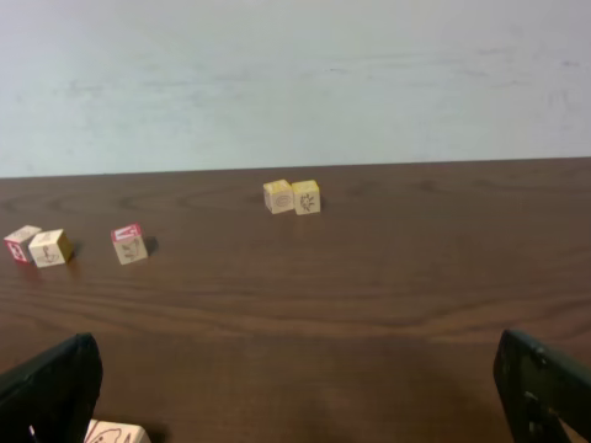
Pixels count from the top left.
Which of the spot at pixel (x=578, y=106) and the spot at pixel (x=390, y=416) is the camera farther from? Answer: The spot at pixel (x=578, y=106), it's more distant.
I'm wondering how far the spot at pixel (x=265, y=404) is from the spot at pixel (x=337, y=273). Use mm. Answer: It comes to 149 millimeters.
between the spot at pixel (x=20, y=399) and the spot at pixel (x=222, y=127) which is further from camera Answer: The spot at pixel (x=222, y=127) is further.
Is the spot at pixel (x=522, y=249) in excess of 200 millimeters from the lens? Answer: yep
Tell me the distance from the viewpoint to the spot at pixel (x=337, y=273). Use mm. Answer: Close to 386 millimeters.
